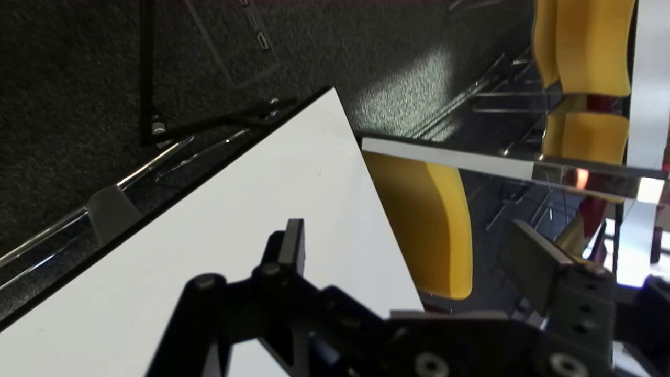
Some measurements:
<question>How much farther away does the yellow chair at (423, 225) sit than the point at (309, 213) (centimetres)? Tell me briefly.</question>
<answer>Close to 36.1 cm.</answer>
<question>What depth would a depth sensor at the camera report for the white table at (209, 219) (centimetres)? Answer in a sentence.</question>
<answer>Its depth is about 47.3 cm.</answer>
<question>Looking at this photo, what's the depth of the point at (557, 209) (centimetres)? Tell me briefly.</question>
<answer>Looks like 359.0 cm.</answer>
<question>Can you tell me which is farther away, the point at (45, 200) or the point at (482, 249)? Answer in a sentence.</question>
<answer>The farther one is the point at (482, 249).</answer>
